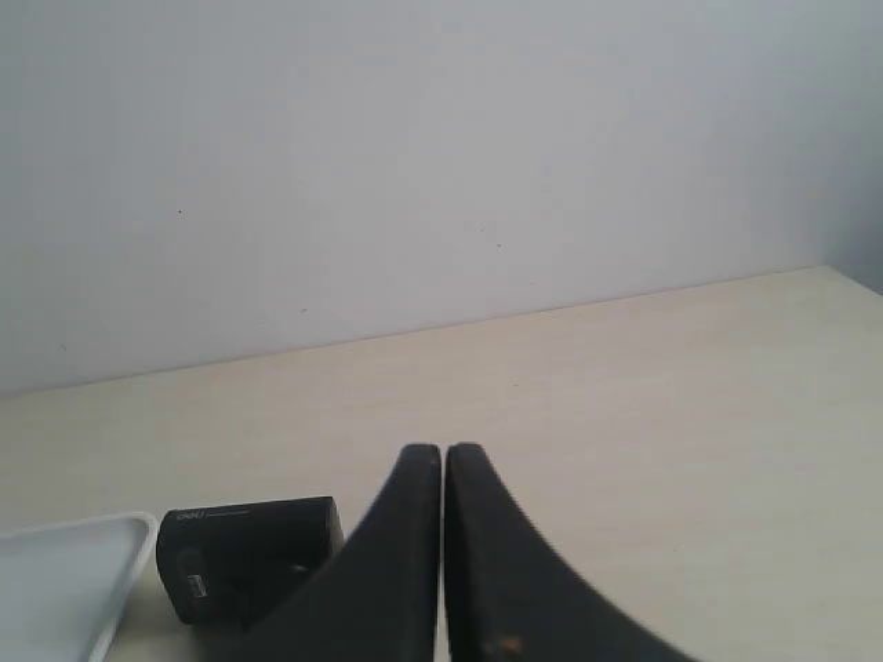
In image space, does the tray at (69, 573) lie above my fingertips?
no

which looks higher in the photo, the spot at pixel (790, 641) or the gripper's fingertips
the gripper's fingertips

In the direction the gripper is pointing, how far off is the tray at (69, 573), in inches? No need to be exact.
10 inches

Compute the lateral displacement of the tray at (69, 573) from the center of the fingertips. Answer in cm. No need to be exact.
24 centimetres to the left

